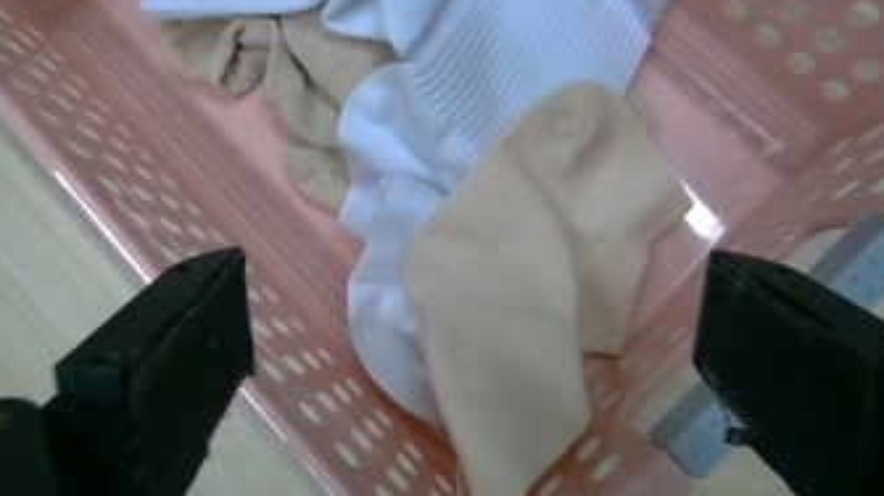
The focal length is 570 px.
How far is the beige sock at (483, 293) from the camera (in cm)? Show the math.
True size ≈ 6.1 cm
Edges: (406, 258), (581, 339)
Size in the image = sqrt((581 - 406)^2 + (339 - 258)^2) = 193 px
Depth = focal length * true size / size in the image = 570 * 6.1 / 193 = 18.0 cm
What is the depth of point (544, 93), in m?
0.20
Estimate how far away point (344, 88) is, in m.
0.21
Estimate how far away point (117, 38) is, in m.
0.25
